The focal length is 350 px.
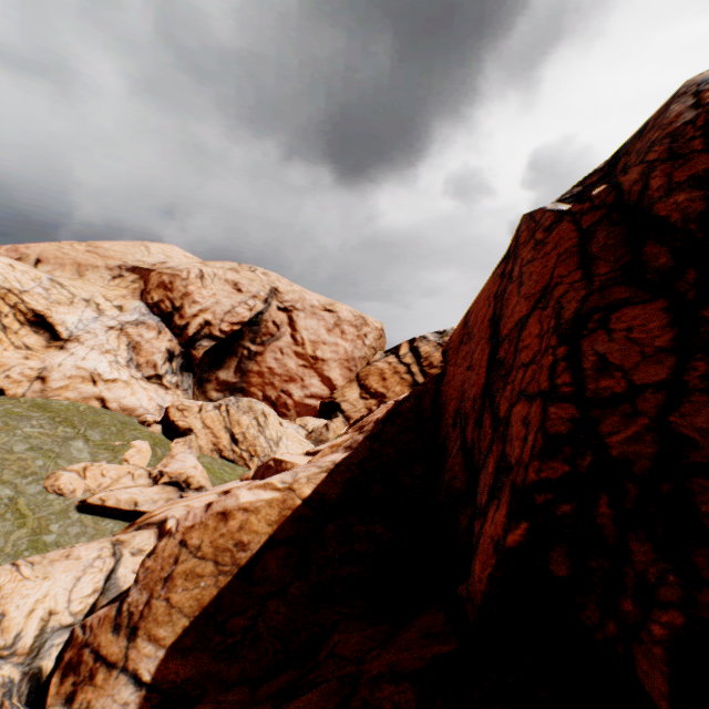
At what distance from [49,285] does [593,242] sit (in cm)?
3916

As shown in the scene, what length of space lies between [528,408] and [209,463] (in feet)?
75.2

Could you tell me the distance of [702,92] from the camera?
7.27 meters

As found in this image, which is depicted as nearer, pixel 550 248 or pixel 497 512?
pixel 497 512

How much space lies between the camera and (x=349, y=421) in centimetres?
3684

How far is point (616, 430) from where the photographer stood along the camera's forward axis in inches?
196

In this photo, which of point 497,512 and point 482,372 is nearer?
point 497,512

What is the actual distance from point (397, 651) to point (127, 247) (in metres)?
51.4

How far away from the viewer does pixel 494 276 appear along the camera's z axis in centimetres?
1230

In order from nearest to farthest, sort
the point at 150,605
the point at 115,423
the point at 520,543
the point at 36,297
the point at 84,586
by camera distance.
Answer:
the point at 520,543 < the point at 150,605 < the point at 84,586 < the point at 115,423 < the point at 36,297

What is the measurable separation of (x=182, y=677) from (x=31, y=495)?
1386 centimetres

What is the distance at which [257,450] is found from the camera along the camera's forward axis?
1045 inches

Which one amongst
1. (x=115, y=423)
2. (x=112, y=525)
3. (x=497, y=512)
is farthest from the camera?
(x=115, y=423)

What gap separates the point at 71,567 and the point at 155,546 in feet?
9.92

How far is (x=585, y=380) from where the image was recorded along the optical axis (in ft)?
18.4

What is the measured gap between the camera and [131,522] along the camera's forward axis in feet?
56.7

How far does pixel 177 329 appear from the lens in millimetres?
36094

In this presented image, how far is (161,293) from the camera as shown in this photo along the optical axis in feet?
118

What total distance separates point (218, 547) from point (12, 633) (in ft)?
18.0

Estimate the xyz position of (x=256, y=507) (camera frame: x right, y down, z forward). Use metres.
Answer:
(-3.06, 4.78, 11.05)

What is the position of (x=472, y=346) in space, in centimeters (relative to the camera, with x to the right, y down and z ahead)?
(392, -28, 1177)

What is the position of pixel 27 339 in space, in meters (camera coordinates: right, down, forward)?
(-25.90, -1.18, 28.05)

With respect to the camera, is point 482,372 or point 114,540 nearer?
point 482,372
